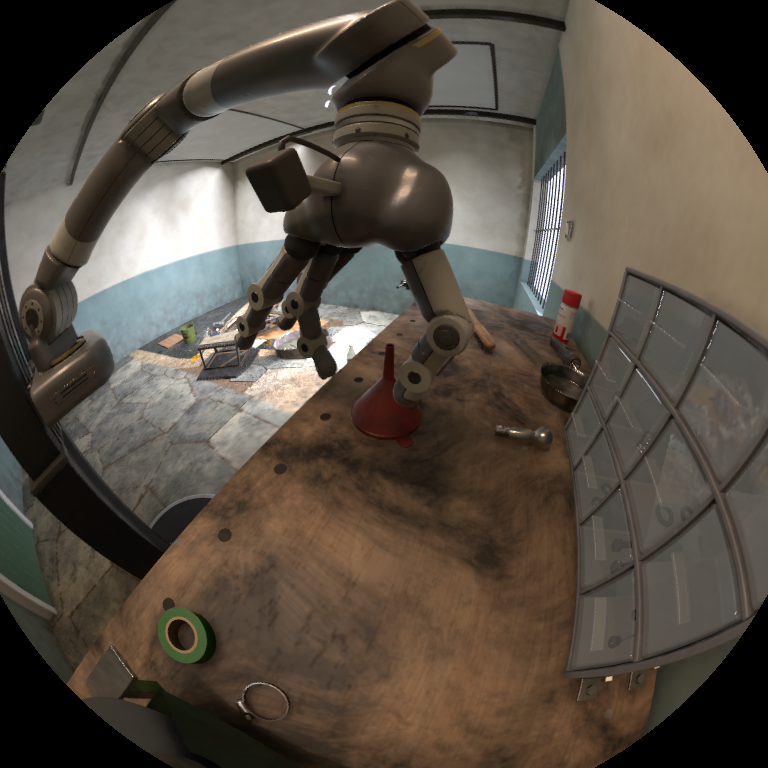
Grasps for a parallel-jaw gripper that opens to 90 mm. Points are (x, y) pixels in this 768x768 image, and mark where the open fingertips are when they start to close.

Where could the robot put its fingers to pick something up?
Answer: [[509, 424], [528, 455]]

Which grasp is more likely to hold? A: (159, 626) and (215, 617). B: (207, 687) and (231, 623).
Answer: A

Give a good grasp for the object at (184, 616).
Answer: [[190, 601], [190, 672]]

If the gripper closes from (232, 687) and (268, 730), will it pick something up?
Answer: Yes

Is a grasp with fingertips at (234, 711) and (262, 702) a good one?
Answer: Yes

